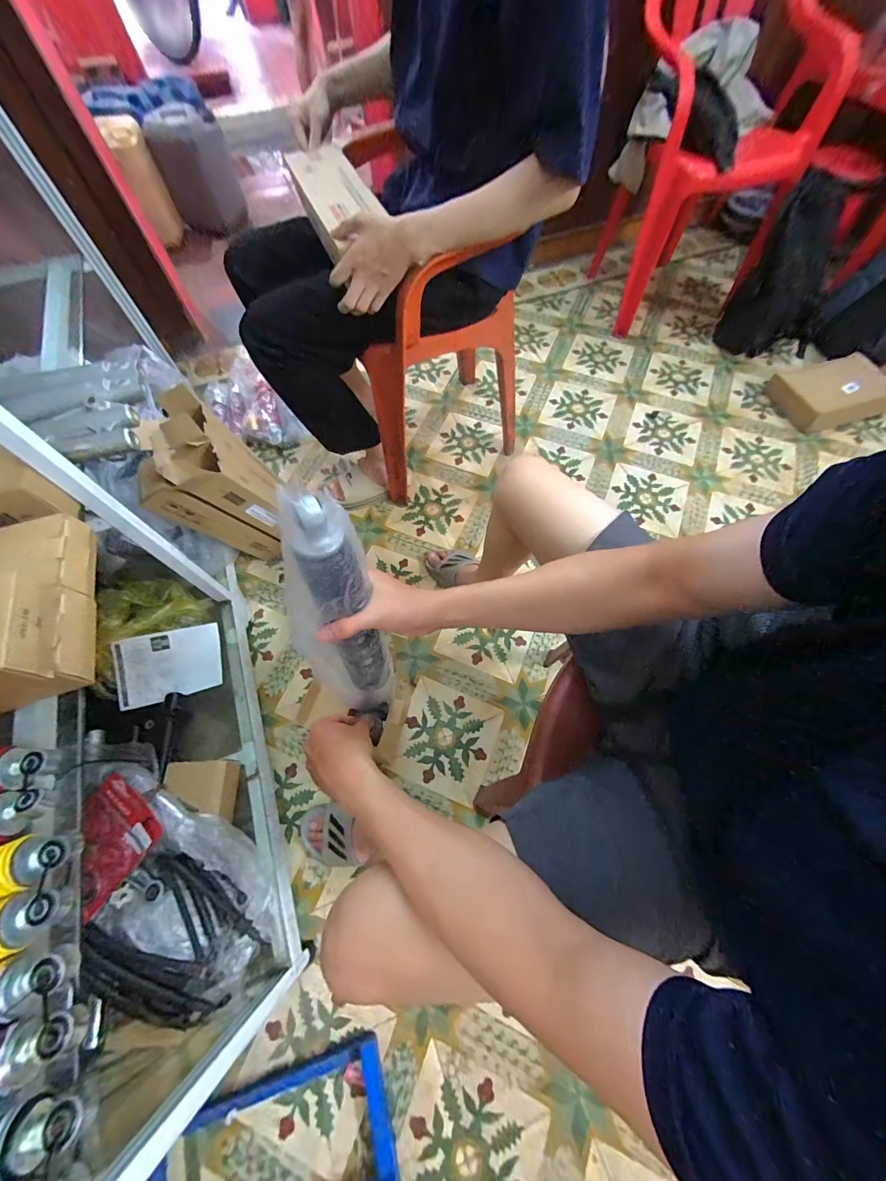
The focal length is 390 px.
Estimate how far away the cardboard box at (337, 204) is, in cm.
71.4
